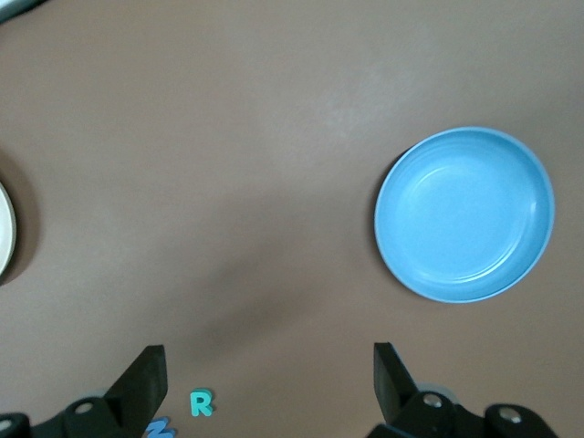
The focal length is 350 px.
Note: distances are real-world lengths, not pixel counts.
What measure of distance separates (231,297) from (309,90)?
26.4cm

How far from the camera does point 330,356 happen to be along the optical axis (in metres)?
0.444

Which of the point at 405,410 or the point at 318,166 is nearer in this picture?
the point at 405,410

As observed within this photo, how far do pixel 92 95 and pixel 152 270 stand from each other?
0.713 feet

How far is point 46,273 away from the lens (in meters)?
0.437

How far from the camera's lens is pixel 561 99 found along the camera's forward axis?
1.302 ft

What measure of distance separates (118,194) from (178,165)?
0.270ft

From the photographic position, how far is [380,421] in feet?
1.492

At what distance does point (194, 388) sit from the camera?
0.453 meters

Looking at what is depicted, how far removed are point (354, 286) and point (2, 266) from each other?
0.424 meters

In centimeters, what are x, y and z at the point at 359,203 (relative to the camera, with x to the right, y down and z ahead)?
(7.7, -2.0, 41.7)

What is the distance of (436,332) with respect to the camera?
0.437 m

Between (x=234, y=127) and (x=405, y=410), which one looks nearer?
(x=405, y=410)

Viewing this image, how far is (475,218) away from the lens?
1.351 feet

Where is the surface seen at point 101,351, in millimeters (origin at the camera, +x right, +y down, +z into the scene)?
(-247, 169, 449)

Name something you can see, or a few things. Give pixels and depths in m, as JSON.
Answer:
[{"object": "blue plate", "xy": [466, 214], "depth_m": 0.412}]

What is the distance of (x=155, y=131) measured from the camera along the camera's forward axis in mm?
411

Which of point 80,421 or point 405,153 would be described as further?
point 405,153
